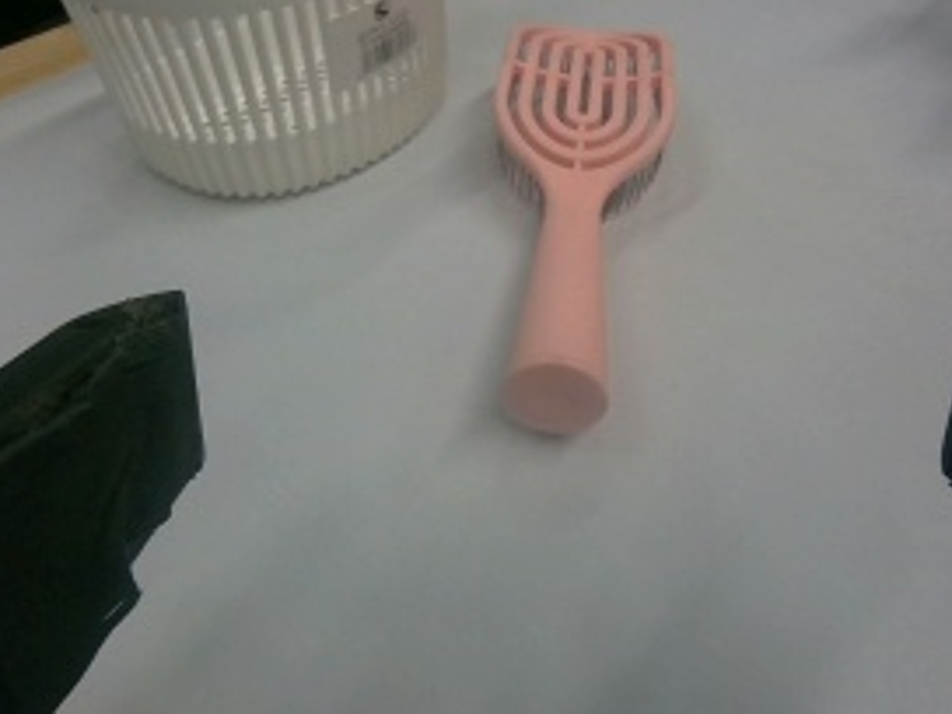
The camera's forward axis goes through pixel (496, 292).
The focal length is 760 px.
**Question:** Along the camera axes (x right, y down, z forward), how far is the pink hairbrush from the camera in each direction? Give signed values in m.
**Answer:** (0.037, -0.085, 0.315)

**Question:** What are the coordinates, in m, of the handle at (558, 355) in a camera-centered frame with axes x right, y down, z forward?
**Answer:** (0.017, 0.017, 0.207)

